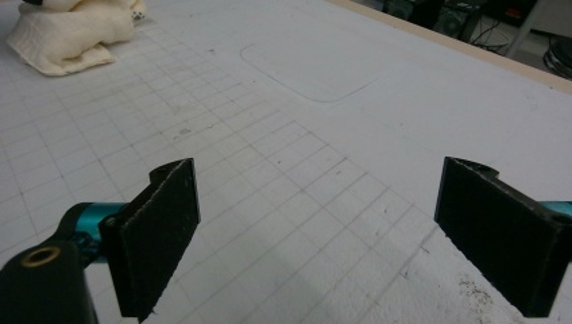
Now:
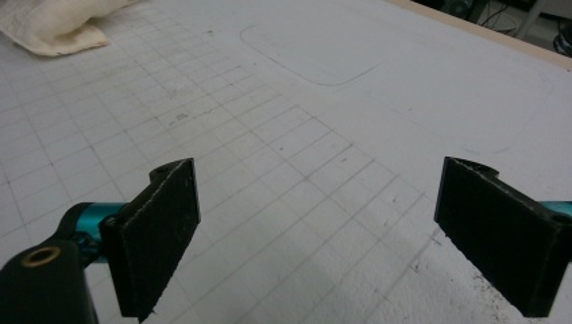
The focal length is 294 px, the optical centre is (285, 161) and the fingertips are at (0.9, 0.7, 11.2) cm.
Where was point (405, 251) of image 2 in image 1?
[395, 259]
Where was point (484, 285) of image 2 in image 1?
[470, 290]
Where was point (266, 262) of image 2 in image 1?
[264, 269]
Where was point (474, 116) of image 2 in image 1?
[462, 131]
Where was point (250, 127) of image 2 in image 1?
[249, 141]
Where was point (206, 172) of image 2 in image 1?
[208, 184]
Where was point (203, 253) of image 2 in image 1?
[205, 260]
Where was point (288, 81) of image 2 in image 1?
[285, 98]
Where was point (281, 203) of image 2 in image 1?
[278, 213]
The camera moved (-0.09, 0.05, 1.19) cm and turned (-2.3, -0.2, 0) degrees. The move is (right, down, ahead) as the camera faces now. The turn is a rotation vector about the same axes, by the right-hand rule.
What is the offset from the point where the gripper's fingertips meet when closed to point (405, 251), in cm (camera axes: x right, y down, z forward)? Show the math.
Same point in image 1: (395, 259)
Lens distortion: small
Corrected for the turn = (395, 259) rotated by (2.3, 0.2, 0) degrees = (395, 246)
Parallax in x = 395 - 405 = -10 px
Pixels from centre = 395 - 285 = 110 px
Depth = (focal length × move right - pixels from centre × move ahead) / parallax = (294 × (-0.09) - 110 × 1.19) / (-10) = (-26.46 - 130.9) / (-10) = -157.36 / (-10) = 15.7 cm
Right of the camera = (x - centre x) × depth / focal length = (405 - 285) × 15.7 / 294 = 6.4 cm
Down from the camera = (y - centre y) × depth / focal length = (251 - 161) × 15.7 / 294 = 4.8 cm
From the fingertips = (right, down, depth) - fingertips = (6.4, 4.8, 15.7) - (0.9, 0.7, 11.2) = (5.5, 4.1, 4.5) cm
Would closing now pinch that exact spot? no
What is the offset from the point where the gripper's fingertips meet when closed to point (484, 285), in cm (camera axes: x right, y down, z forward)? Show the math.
Same point in image 1: (470, 290)
Lens distortion: small
Corrected for the turn = (470, 290) rotated by (2.3, 0.2, 0) degrees = (468, 276)
Parallax in x = 468 - 484 = -16 px
Pixels from centre = 468 - 285 = 183 px
Depth = (focal length × move right - pixels from centre × move ahead) / parallax = (294 × (-0.09) - 183 × 1.19) / (-16) = (-26.46 - 217.77) / (-16) = -244.23 / (-16) = 15.3 cm
Right of the camera = (x - centre x) × depth / focal length = (484 - 285) × 15.3 / 294 = 10.4 cm
Down from the camera = (y - centre y) × depth / focal length = (285 - 161) × 15.3 / 294 = 6.5 cm
From the fingertips = (right, down, depth) - fingertips = (10.4, 6.5, 15.3) - (0.9, 0.7, 11.2) = (9.5, 5.8, 4.1) cm
Would closing now pinch that exact spot? no
